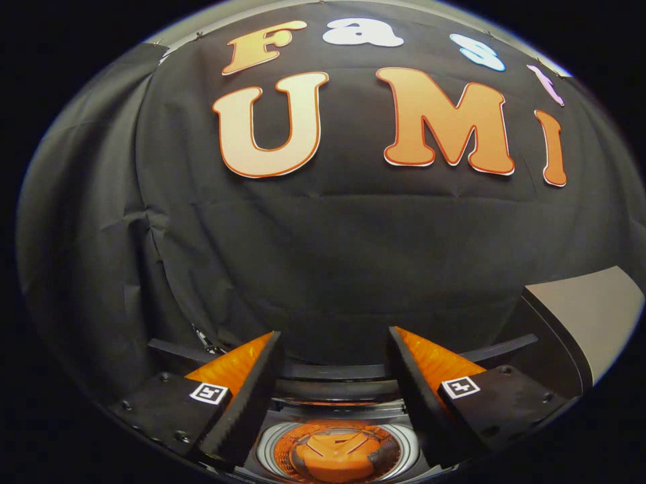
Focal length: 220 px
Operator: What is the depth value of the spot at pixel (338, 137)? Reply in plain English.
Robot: 17.8 inches.
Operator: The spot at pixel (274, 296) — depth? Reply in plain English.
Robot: Around 25.4 inches.
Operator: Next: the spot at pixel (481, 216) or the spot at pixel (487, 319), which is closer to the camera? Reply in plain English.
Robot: It's the spot at pixel (481, 216).
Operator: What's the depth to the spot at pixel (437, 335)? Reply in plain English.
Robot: I'd estimate 23.7 inches.
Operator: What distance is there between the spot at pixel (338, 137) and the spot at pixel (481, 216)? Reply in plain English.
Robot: 17.2 inches or so.
